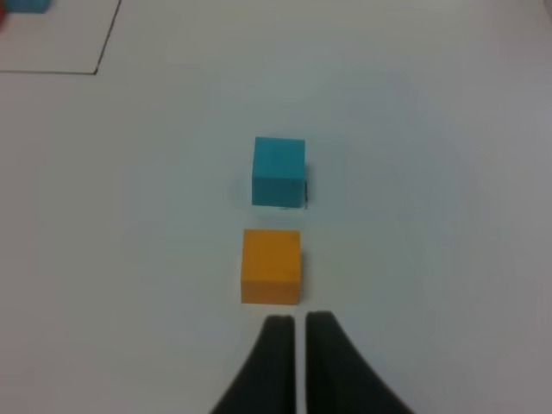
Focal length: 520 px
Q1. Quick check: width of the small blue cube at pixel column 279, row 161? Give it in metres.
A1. 0.040 metres

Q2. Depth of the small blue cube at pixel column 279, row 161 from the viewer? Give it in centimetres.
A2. 41.1 centimetres

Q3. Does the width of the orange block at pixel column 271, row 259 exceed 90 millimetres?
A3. no

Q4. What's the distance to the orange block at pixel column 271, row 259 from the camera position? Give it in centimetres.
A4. 36.0 centimetres

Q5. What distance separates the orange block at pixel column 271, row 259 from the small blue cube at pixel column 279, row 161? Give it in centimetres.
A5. 8.8 centimetres

